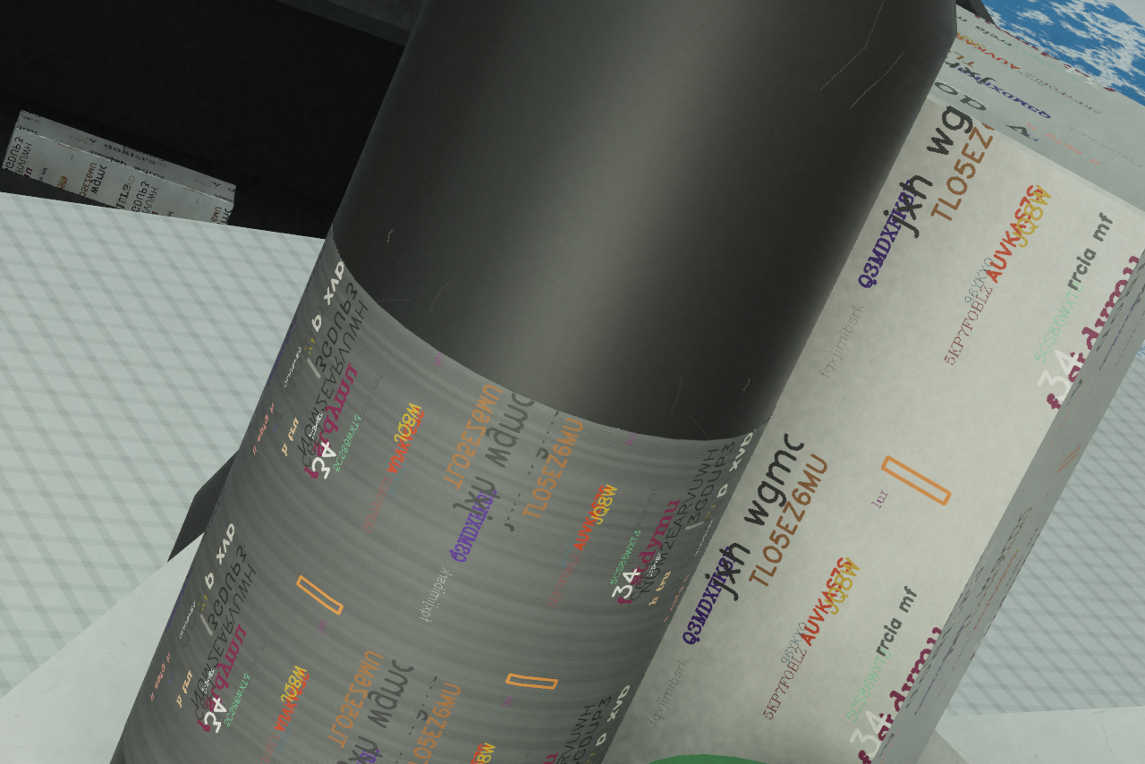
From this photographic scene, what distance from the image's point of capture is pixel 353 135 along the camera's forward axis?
2.787 meters

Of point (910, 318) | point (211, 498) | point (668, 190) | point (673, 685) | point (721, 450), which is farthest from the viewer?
point (211, 498)

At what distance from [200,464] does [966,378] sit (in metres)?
0.818

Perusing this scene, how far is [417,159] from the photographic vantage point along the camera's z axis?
53.6 cm

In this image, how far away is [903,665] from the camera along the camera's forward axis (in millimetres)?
624

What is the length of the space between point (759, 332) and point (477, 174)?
0.186ft

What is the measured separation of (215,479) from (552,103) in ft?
1.816

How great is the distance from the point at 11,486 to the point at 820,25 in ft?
2.774

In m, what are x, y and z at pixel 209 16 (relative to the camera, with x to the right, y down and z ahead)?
(-0.316, -0.319, 2.725)

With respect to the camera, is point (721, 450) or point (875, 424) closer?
point (721, 450)

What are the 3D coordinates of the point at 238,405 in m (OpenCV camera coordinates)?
(-0.155, 0.011, 1.450)

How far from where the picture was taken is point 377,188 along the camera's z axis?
0.546m

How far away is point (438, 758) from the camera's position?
1.849ft

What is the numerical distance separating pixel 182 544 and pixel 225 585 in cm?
48.5

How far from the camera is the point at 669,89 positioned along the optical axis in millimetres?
510

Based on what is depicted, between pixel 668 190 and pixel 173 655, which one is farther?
pixel 173 655

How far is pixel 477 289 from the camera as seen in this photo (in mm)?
530

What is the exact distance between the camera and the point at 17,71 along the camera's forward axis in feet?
8.963

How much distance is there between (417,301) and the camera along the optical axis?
536 millimetres

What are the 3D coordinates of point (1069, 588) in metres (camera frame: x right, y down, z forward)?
(0.263, 0.109, 1.653)

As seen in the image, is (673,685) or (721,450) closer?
(721,450)

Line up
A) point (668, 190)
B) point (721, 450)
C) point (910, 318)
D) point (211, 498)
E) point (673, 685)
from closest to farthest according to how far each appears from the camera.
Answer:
1. point (668, 190)
2. point (721, 450)
3. point (910, 318)
4. point (673, 685)
5. point (211, 498)

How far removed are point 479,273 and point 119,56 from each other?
7.394ft
